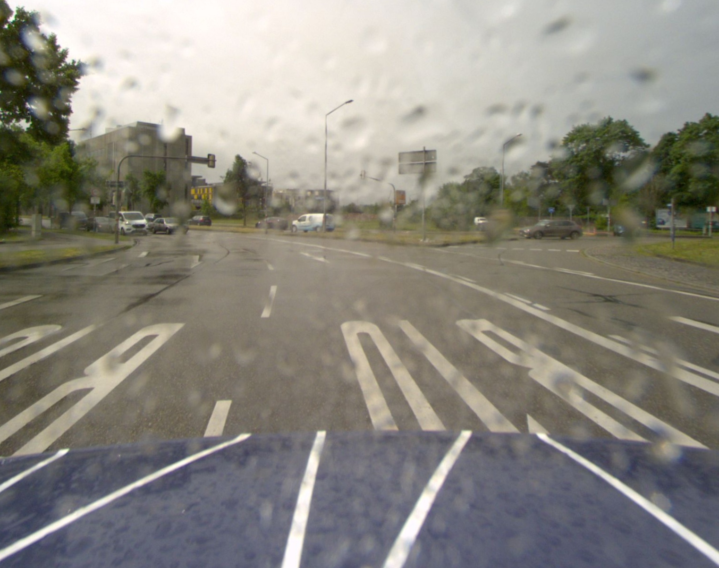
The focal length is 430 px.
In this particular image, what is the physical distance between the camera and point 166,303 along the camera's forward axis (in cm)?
810

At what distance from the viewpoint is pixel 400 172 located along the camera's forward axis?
2269 centimetres

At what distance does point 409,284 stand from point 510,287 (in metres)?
2.23

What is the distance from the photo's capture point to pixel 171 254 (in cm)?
1823

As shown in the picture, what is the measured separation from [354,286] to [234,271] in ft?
14.2

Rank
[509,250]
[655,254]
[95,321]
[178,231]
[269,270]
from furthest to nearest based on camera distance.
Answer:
[178,231] → [509,250] → [655,254] → [269,270] → [95,321]

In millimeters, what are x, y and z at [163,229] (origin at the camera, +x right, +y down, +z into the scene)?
(-17048, -4674, 35367)

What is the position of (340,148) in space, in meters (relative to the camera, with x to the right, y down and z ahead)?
(-1.68, -11.05, 33.71)

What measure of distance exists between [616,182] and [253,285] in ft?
293

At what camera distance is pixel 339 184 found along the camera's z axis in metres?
34.1

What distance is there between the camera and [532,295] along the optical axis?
9.39 m

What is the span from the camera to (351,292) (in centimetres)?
942

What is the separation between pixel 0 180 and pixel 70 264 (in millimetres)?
18399

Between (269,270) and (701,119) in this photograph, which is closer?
(269,270)

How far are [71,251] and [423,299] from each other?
691 inches

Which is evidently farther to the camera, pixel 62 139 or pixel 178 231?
pixel 178 231

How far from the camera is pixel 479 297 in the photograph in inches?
350

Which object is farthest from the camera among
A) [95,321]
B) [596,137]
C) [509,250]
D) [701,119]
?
[596,137]

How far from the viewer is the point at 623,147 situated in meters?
76.3

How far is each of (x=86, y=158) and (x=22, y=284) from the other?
3100 cm

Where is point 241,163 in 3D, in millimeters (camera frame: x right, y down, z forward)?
(-16603, -16684, 56566)

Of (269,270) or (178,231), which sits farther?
(178,231)

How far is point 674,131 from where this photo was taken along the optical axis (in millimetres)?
64417
